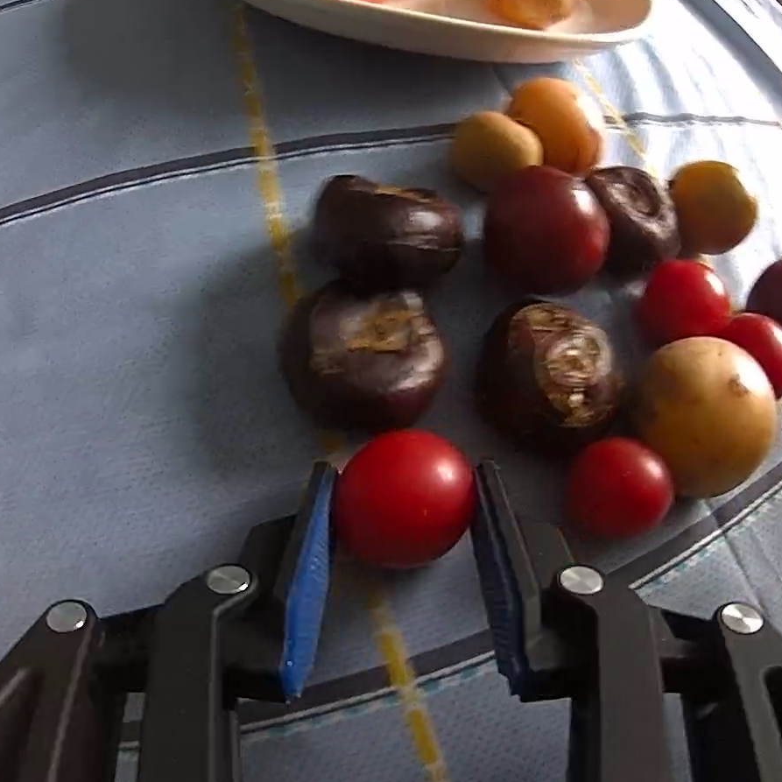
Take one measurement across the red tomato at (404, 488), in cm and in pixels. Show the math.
Real size ≈ 3.0 cm
Edges: (404, 430), (404, 569)
Size in pixels = 569 − 430 = 139 px
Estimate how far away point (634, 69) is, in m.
0.24
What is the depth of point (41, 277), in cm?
13.9
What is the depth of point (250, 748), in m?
0.10
